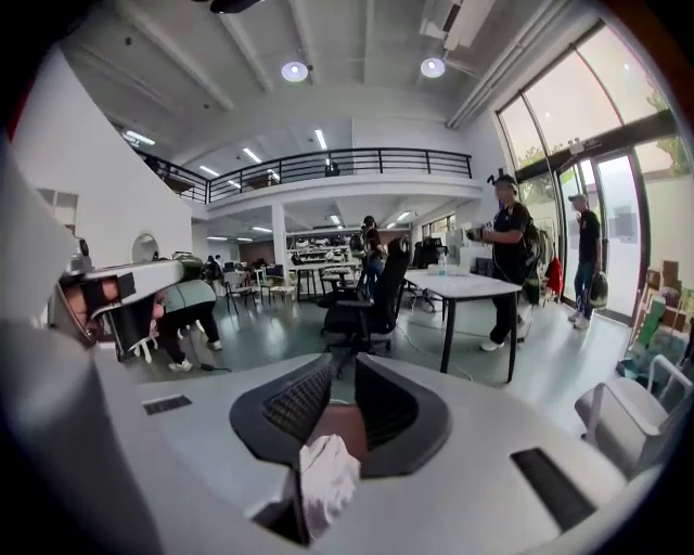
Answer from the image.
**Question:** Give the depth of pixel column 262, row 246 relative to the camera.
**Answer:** 291.0 inches

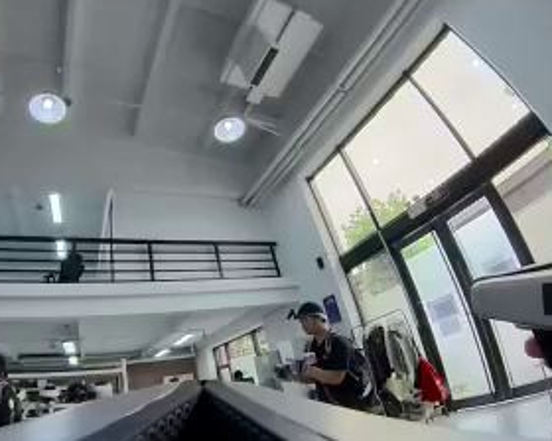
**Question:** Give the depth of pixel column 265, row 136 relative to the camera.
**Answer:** 265.0 inches

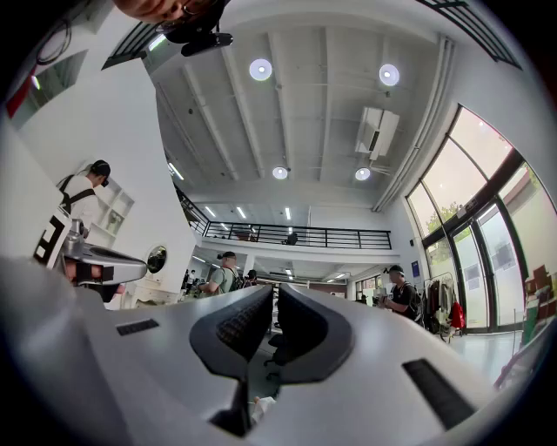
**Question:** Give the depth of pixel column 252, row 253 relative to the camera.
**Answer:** 189.8 inches

